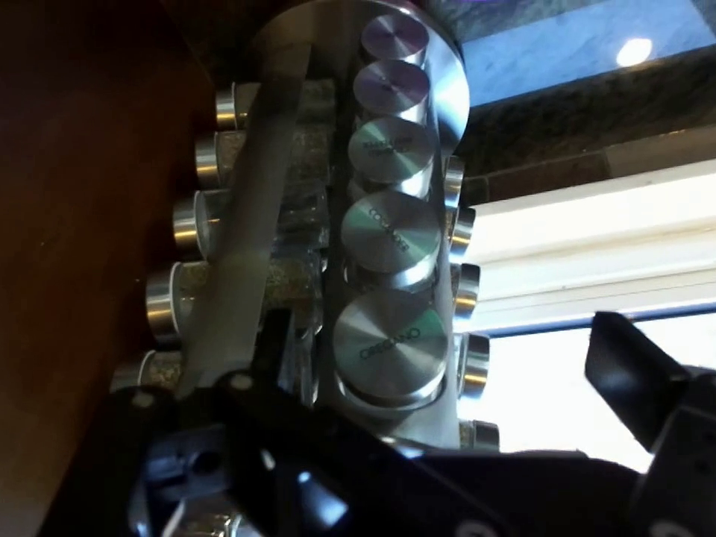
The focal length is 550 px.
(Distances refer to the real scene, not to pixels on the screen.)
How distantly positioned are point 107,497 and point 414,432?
0.152 metres

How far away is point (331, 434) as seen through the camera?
91 mm

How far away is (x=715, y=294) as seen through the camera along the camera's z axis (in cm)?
47.4

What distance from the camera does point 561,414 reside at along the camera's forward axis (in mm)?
537

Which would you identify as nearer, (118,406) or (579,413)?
(118,406)

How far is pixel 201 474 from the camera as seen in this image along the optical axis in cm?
11.3

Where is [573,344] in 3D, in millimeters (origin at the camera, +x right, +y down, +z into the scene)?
(199, 70, 516)

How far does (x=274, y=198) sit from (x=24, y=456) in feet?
0.588

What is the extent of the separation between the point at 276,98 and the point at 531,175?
251 mm

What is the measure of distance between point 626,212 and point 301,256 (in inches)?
12.39

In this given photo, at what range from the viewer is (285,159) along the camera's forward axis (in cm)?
34.0

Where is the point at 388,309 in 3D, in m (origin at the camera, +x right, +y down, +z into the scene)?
(0.012, 0.017, 0.228)

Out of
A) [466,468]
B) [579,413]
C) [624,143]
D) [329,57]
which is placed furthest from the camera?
[579,413]

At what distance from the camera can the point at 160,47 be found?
40.5 cm

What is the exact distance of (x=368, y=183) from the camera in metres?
0.280

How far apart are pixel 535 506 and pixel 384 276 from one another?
162mm

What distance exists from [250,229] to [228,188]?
0.055 m

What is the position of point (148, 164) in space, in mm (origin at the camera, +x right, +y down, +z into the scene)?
(-142, -70, 363)

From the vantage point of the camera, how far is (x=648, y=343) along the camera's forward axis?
0.137 m

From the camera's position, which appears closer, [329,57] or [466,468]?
[466,468]

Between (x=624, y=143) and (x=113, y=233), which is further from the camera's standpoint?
(x=624, y=143)

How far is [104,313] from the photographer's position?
301 millimetres

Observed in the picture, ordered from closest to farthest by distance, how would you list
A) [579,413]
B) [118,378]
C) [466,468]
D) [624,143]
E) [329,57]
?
[466,468]
[118,378]
[329,57]
[624,143]
[579,413]
